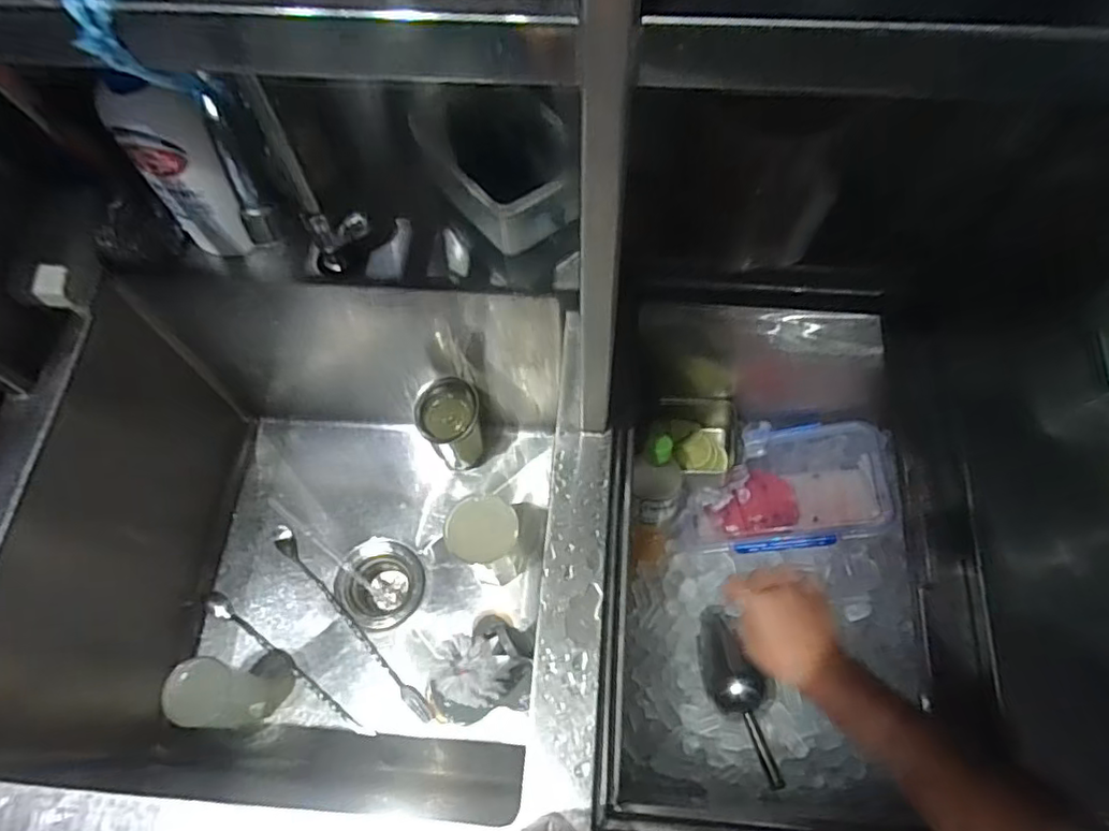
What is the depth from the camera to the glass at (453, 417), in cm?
81.7
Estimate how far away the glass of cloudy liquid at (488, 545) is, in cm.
76.8
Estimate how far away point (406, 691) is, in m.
0.795
